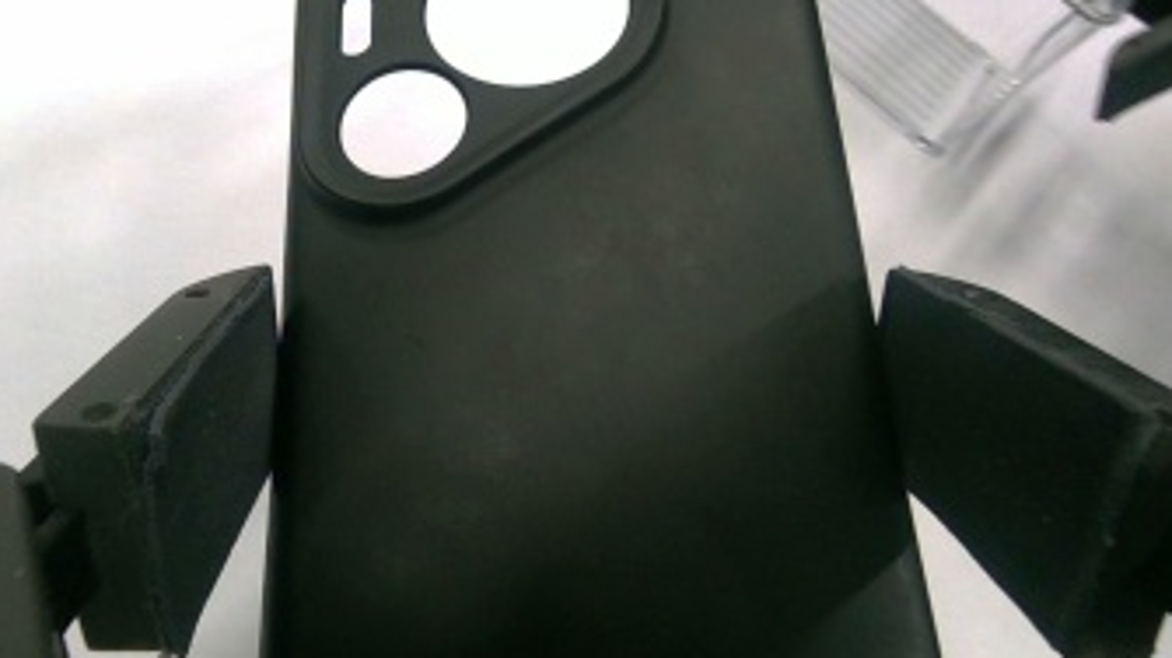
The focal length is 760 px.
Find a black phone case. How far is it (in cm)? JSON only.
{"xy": [592, 533], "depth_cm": 7.8}
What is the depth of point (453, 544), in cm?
7.9
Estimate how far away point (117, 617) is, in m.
0.065
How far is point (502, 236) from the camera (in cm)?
9.0
